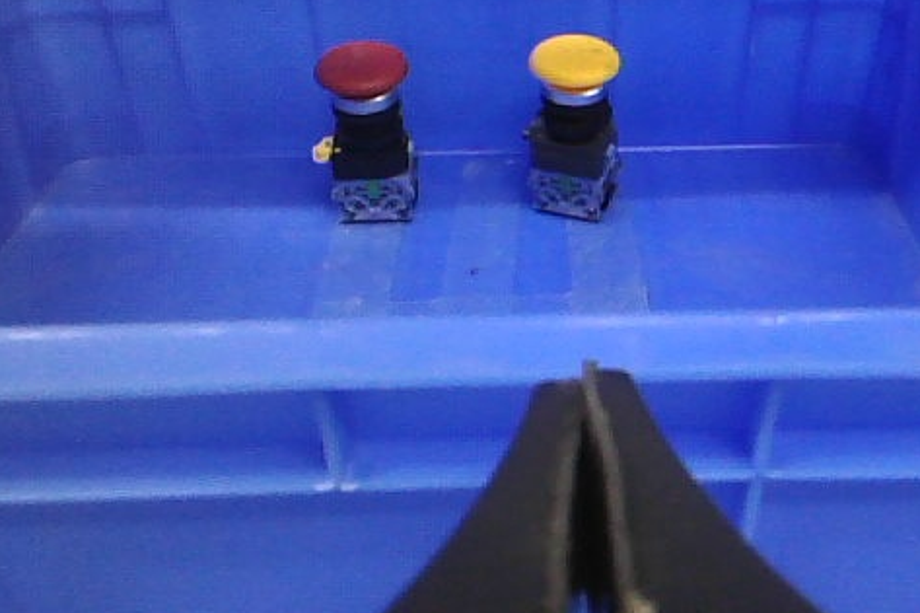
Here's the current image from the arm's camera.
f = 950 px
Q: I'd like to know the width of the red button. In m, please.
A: about 0.037 meters
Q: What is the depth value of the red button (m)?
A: about 0.387 meters
